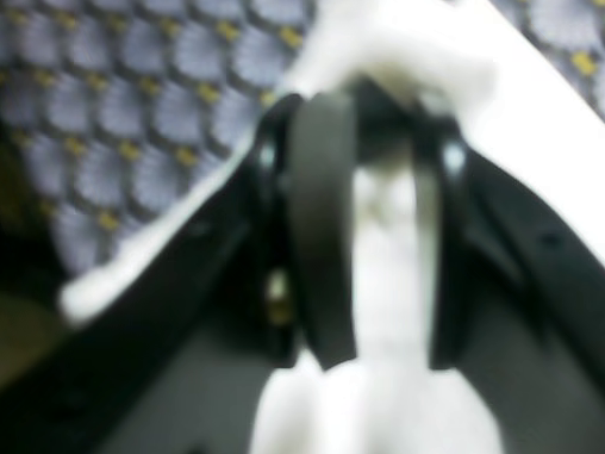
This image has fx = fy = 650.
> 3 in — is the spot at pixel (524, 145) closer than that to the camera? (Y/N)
N.
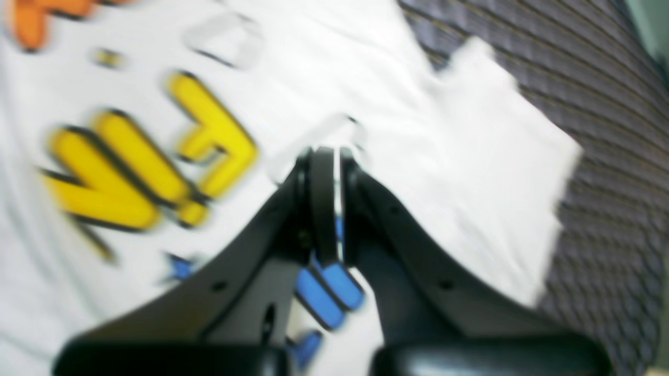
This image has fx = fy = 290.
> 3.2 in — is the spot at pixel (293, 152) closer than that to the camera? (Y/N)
N.
